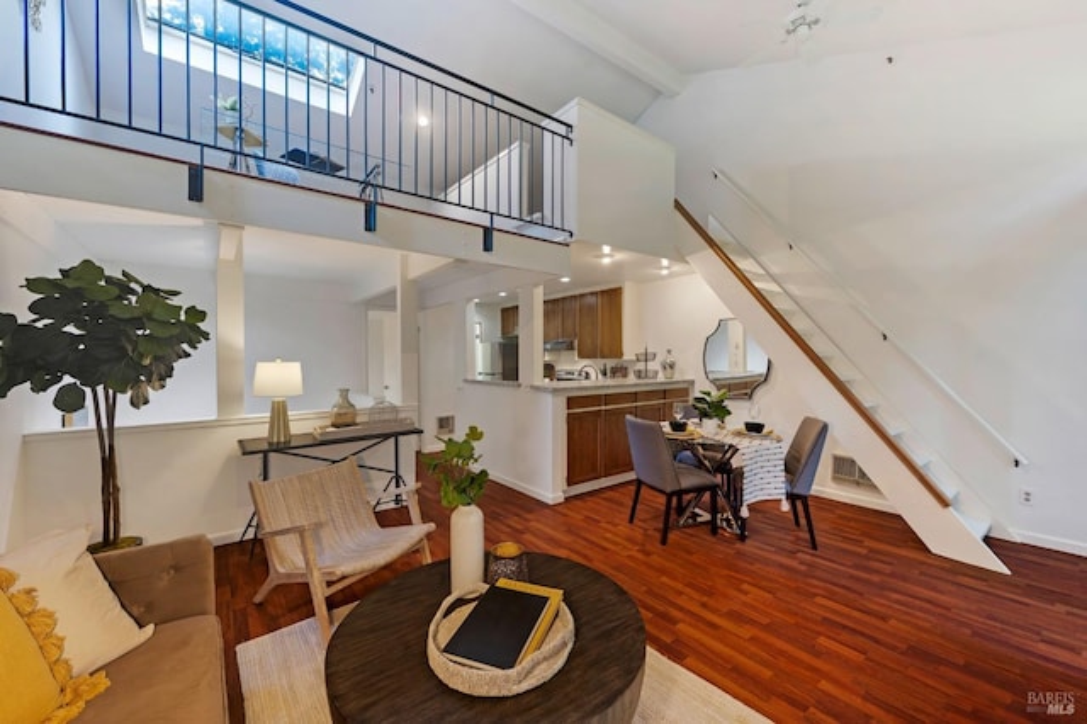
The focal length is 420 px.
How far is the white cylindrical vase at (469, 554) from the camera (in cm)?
160.4
